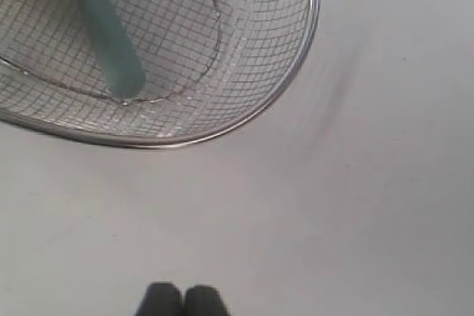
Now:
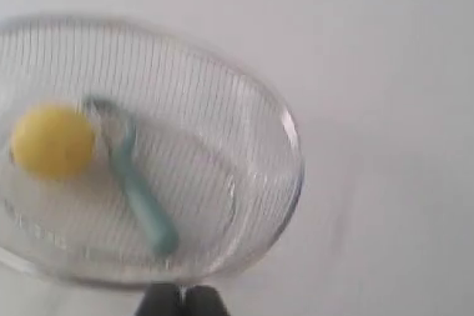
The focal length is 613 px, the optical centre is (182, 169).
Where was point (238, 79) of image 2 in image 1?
out of view
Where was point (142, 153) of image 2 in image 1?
out of view
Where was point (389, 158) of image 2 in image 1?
[414, 14]
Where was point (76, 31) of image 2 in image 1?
out of view
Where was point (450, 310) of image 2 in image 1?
[440, 208]
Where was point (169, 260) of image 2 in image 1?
[128, 101]
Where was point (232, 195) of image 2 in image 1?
[217, 33]
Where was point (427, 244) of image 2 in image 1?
[432, 128]
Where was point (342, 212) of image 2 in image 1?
[344, 76]
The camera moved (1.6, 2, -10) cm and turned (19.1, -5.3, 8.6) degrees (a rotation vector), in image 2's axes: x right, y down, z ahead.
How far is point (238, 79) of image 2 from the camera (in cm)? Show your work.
In image 1: out of view, so can't triangulate
Depth: about 50.2 cm
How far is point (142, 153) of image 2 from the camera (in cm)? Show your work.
In image 1: out of view, so can't triangulate
Depth: about 53.7 cm
